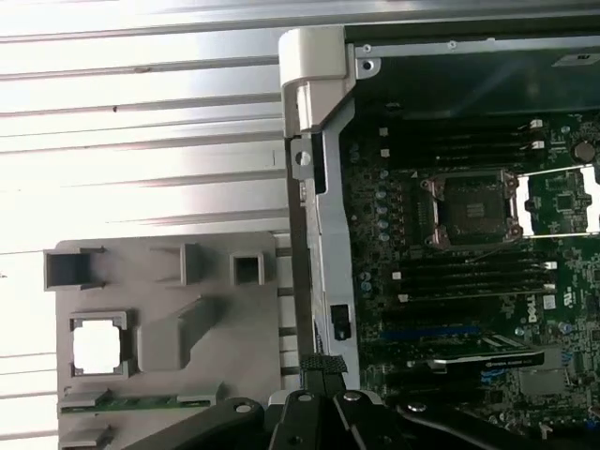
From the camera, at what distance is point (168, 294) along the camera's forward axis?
36.2cm

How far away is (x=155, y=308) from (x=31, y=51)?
29.2 centimetres

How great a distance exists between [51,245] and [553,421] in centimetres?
52.5

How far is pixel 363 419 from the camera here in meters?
0.10

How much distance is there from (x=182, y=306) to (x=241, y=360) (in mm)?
79

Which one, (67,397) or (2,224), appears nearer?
(67,397)

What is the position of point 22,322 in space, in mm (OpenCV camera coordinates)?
(-275, 92, 364)

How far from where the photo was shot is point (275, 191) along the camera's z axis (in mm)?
375

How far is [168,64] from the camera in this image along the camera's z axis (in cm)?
37.7

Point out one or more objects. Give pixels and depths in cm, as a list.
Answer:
- cpu [97,344]: 34.3 cm
- grey plastic holder tray [245,320]: 36.4 cm
- black square socket [471,209]: 36.2 cm

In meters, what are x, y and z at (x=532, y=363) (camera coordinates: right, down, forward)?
(0.185, 0.106, 0.290)

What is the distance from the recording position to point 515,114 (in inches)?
14.35

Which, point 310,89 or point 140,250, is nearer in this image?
point 310,89

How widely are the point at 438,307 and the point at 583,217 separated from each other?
0.17m

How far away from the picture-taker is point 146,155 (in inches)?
14.69

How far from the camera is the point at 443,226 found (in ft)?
1.18

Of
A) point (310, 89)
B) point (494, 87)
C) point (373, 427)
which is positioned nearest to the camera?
point (373, 427)

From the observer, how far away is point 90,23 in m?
0.38
